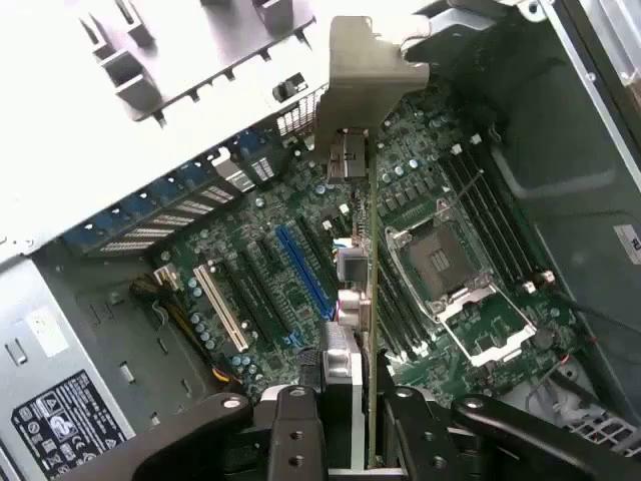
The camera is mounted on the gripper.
Say which is more distant from the camera: the spot at (568,46) or the spot at (408,294).
The spot at (408,294) is farther.
Say which is more distant from the camera: the spot at (415,431) or the spot at (471,147).
The spot at (471,147) is farther.
distance the spot at (615,360) and the spot at (568,46)
Looks like 288 mm.
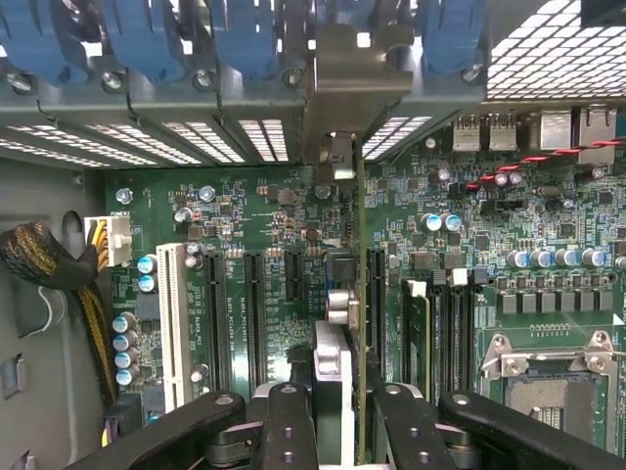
Say which is more distant from the camera: the motherboard located at (264,211) or the spot at (111,53).
The motherboard located at (264,211) is farther.
Say which is more distant from the camera: the spot at (441,421) or the spot at (421,381).
The spot at (421,381) is farther.
distance the motherboard located at (264,211) and the spot at (374,16)
Looks like 128 mm.
